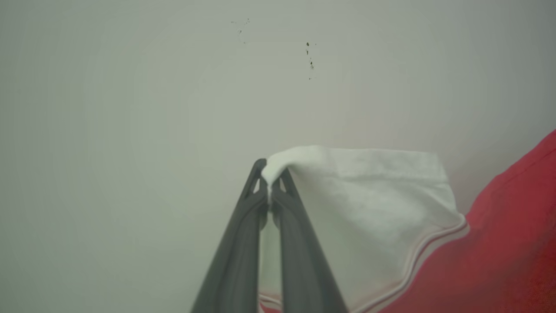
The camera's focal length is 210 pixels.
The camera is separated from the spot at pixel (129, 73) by 30 cm.
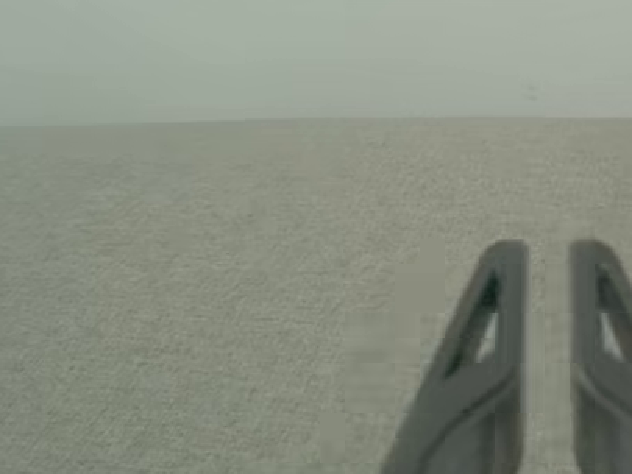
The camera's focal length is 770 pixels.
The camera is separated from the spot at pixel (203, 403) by 30 cm.
